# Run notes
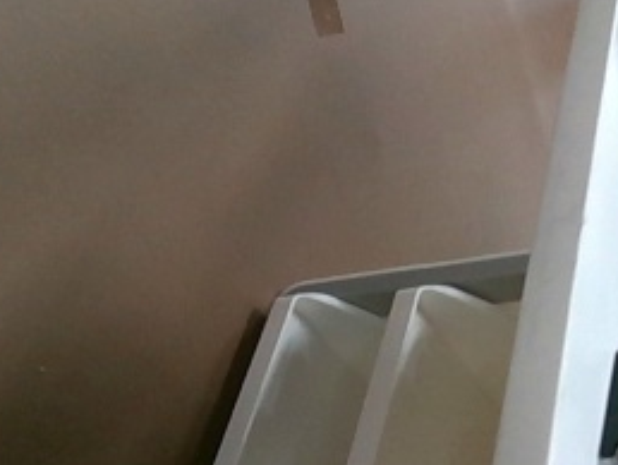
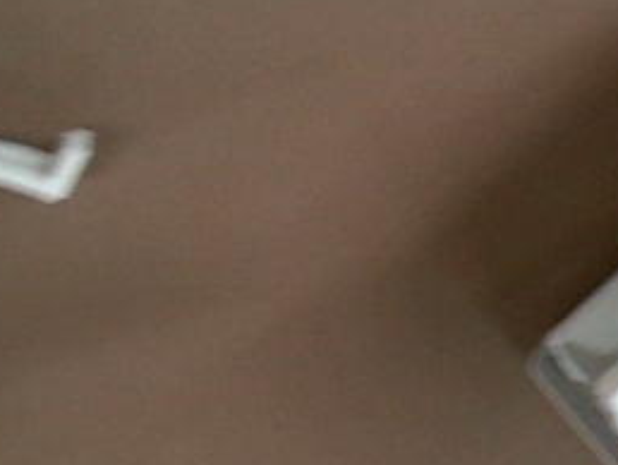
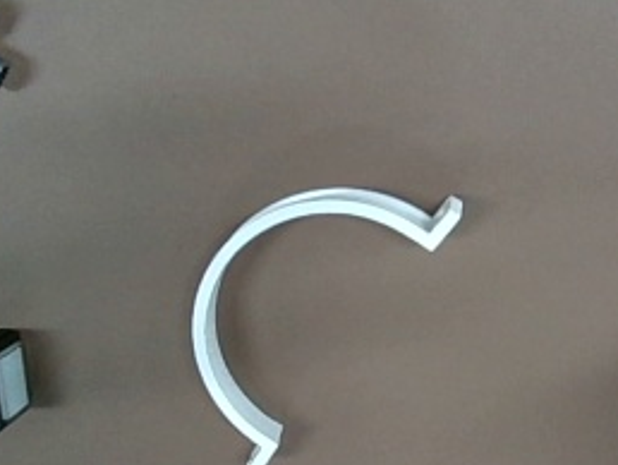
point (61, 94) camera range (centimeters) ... 51.1
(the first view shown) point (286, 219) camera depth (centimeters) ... 47.3
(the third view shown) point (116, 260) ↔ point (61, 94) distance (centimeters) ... 9.1
